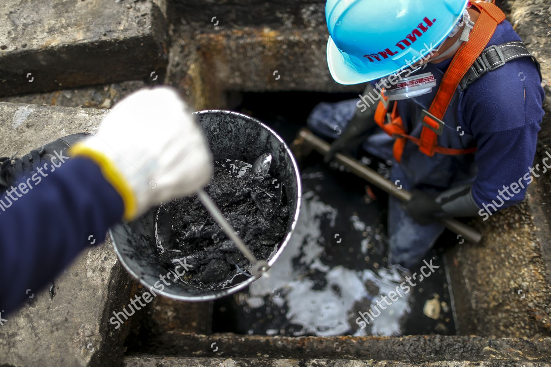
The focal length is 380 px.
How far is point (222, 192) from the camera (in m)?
0.662
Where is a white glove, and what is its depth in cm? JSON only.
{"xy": [150, 150], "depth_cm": 46.5}
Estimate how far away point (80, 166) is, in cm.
44.4
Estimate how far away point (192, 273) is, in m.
0.631
